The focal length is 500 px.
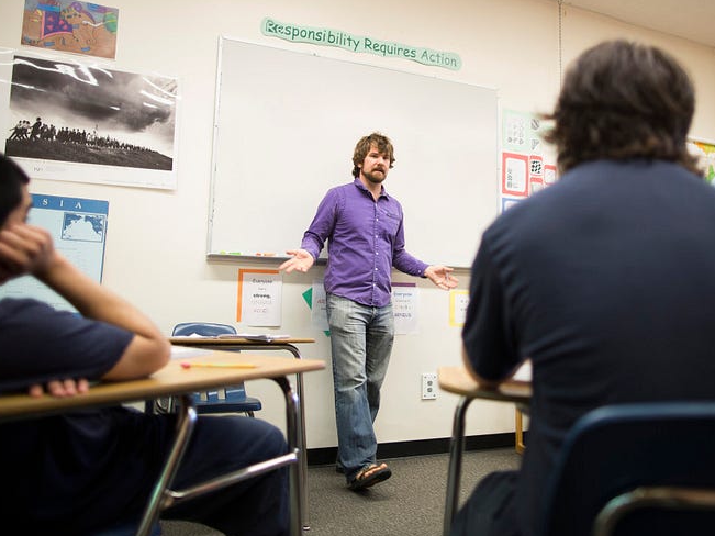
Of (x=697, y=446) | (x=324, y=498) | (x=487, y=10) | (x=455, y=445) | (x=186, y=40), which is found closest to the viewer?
(x=697, y=446)

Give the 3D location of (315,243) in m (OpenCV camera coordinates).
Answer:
(-0.21, -0.13, 2.56)

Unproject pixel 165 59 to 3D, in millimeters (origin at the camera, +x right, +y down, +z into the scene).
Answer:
(-1008, -1090, 2610)

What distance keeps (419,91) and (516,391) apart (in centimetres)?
263

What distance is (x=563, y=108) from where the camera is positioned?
83 centimetres

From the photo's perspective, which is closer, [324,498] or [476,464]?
[324,498]

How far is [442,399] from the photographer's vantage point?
9.99 ft

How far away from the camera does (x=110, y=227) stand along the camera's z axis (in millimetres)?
2475

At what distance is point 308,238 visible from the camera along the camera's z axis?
8.40ft

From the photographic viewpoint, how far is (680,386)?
1.90ft

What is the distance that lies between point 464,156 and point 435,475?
192cm

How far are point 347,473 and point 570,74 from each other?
6.45 ft

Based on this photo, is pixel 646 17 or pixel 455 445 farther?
pixel 646 17

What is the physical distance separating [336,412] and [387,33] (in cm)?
226

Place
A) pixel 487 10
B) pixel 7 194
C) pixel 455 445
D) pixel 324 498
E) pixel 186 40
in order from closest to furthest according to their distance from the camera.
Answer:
pixel 7 194 < pixel 455 445 < pixel 324 498 < pixel 186 40 < pixel 487 10

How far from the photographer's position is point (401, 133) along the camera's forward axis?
10.0 ft

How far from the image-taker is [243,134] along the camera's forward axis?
8.88 ft

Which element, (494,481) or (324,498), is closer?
(494,481)

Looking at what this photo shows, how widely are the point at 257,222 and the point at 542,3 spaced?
8.49 feet

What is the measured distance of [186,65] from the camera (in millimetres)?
2642

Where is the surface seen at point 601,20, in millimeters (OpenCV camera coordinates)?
(1808, -1837, 3722)

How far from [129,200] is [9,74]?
78 cm

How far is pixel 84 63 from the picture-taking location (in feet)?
8.12
